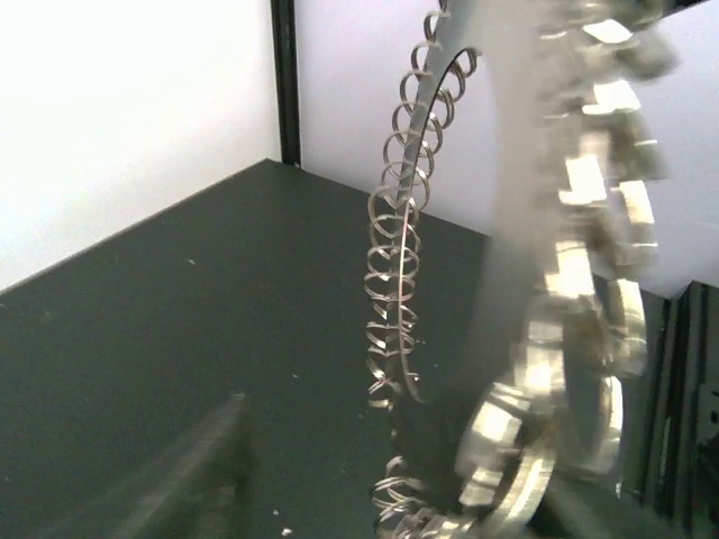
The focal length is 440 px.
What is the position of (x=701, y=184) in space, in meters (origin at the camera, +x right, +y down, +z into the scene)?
(0.433, -0.112, 0.556)

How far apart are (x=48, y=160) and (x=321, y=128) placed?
0.45m

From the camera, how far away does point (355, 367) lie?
1.567 ft

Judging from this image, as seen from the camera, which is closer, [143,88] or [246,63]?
[143,88]

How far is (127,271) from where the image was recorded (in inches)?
22.92

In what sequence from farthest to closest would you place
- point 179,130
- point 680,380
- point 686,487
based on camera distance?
point 179,130, point 680,380, point 686,487

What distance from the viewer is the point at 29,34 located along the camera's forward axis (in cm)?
47.5

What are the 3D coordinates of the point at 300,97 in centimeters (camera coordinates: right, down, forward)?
(-11.4, -32.9, 82.6)

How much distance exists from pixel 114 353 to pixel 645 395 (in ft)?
1.89

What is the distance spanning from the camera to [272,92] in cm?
80.8

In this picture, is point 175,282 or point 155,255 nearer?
point 175,282

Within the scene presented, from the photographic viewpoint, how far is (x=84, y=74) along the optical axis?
53.4cm

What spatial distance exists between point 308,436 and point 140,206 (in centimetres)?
45.7

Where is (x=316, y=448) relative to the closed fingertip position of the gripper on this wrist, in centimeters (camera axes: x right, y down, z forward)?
(-4.2, 12.9, 30.9)

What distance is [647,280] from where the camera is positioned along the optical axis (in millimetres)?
654

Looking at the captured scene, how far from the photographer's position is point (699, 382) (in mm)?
479

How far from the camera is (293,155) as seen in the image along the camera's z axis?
89.1cm

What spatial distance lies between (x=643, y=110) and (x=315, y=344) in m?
0.50

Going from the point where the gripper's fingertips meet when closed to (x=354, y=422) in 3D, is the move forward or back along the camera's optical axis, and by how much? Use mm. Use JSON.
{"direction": "forward", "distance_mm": 331}

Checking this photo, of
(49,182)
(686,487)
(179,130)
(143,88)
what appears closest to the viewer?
(686,487)

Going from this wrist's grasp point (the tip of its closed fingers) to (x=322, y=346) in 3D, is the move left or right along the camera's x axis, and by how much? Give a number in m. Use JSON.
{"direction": "left", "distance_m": 0.044}

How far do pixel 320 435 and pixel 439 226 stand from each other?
0.40 metres

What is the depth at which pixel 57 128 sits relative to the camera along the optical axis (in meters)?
0.53

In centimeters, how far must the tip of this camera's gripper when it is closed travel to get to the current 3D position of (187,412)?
38.6

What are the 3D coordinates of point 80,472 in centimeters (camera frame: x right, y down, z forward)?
(-24.3, 17.3, 37.7)

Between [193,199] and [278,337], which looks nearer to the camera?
[278,337]

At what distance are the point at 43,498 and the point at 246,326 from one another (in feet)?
0.78
